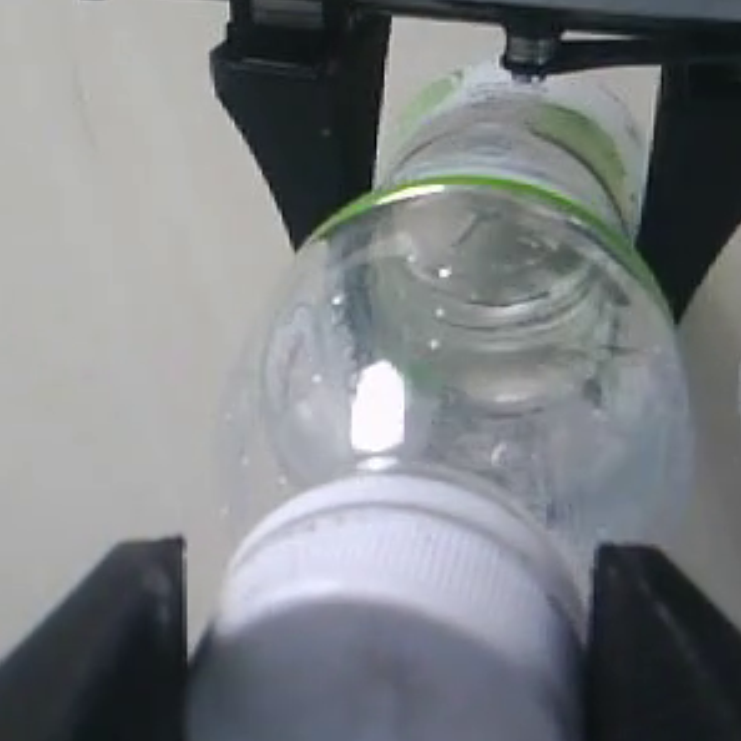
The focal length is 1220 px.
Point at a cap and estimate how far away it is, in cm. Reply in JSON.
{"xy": [437, 727], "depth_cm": 8.3}
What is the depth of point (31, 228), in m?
0.438
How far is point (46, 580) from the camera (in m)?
0.443
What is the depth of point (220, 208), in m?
0.400
